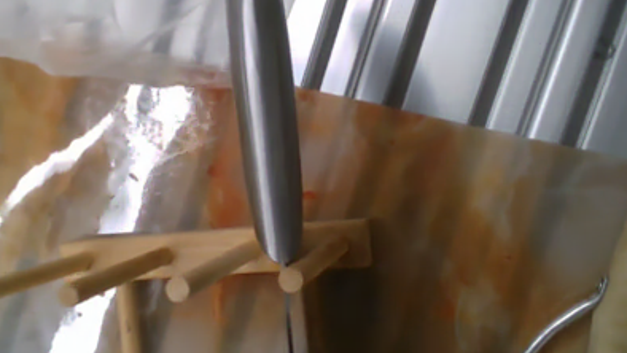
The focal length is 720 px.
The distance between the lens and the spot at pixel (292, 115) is 254 mm.
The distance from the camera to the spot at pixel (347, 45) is 340 mm.
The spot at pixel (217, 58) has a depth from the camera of 352 mm.
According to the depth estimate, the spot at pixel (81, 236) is 370 mm from the camera.
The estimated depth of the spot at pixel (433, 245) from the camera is 334 mm.
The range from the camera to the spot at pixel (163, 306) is 364 mm.
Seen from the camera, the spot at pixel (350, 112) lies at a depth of 340 mm.
